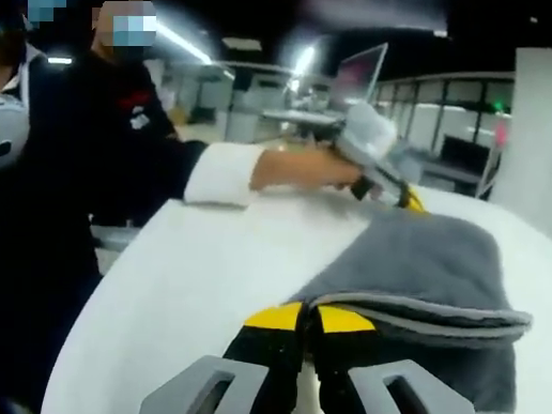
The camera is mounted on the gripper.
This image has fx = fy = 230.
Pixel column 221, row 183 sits 290 mm from the camera.
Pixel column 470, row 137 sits 2533 mm from the camera.
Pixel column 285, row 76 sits 4235 mm from the camera.
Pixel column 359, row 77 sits 529 mm from the camera.
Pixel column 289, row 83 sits 4303 mm from the camera.
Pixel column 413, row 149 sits 1959 mm from the camera.
